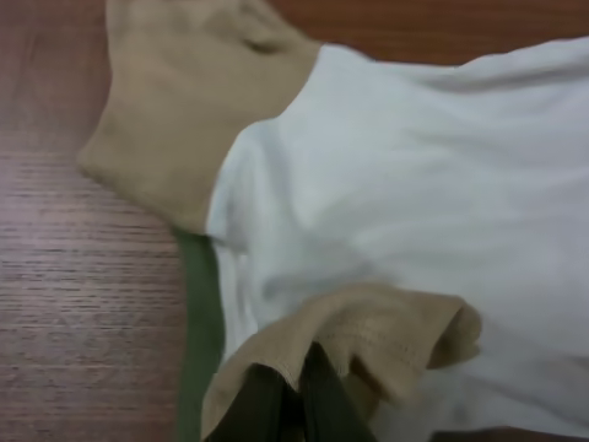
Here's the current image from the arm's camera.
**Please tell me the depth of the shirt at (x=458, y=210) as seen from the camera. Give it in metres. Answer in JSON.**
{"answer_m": 0.173}

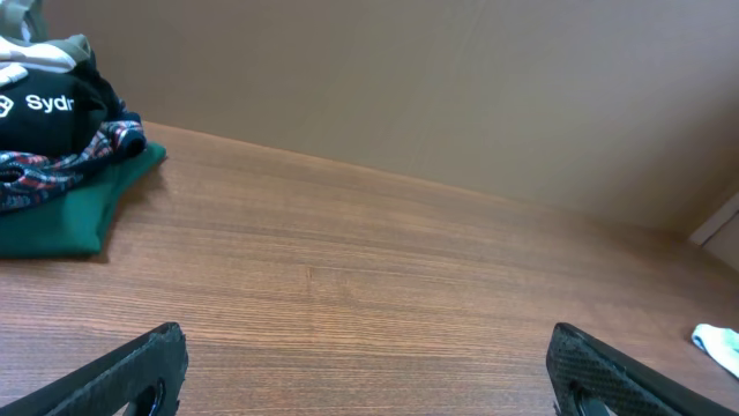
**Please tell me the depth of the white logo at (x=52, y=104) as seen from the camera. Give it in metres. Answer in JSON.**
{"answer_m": 0.293}

